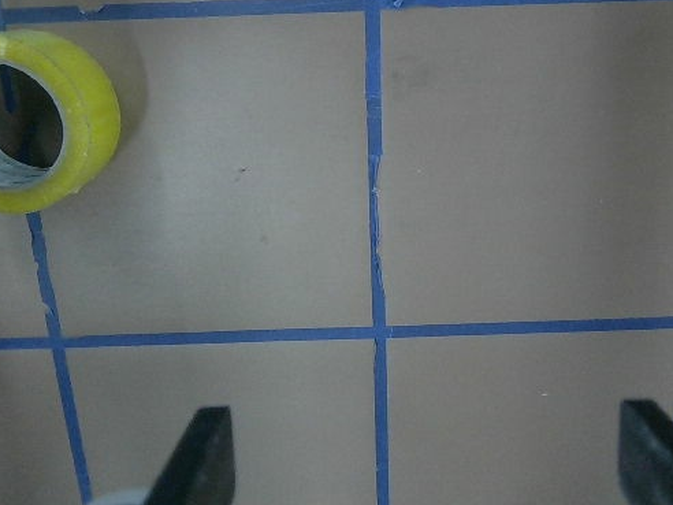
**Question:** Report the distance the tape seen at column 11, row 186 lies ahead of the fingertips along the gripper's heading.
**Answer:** About 9.8 in, forward only.

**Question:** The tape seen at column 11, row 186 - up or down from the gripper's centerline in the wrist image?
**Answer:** Move up in the image.

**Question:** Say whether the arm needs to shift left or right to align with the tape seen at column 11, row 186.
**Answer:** Hmm, left.

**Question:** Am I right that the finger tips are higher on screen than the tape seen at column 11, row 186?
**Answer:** No.

